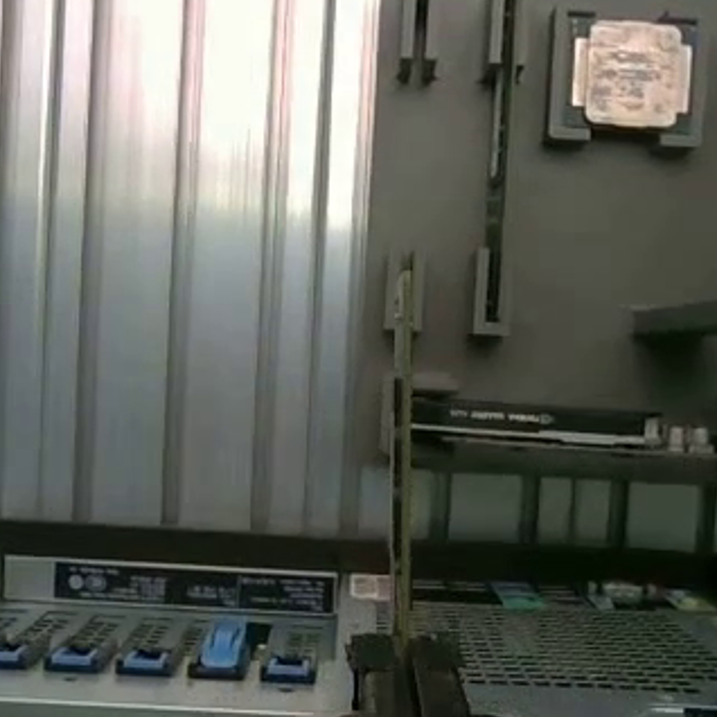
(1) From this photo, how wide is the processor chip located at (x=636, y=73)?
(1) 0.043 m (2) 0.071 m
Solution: (1) 0.043 m
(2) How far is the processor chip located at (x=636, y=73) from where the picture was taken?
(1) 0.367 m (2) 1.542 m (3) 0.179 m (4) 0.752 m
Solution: (1) 0.367 m
